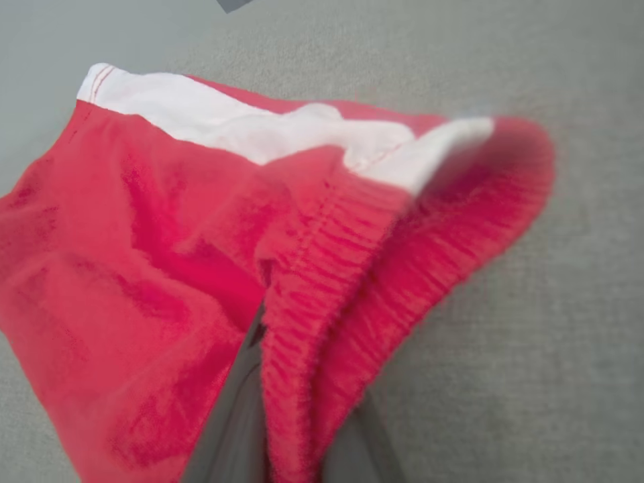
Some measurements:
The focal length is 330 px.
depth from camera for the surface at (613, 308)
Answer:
9.3 centimetres
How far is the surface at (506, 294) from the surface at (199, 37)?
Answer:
29.9 centimetres
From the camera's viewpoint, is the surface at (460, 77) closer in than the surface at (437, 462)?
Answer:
No
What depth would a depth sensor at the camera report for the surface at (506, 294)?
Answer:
10.2 centimetres
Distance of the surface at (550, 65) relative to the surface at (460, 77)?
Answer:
3.2 centimetres
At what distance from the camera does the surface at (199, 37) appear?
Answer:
26.9 centimetres
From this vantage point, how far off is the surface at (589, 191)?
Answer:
10.7 centimetres
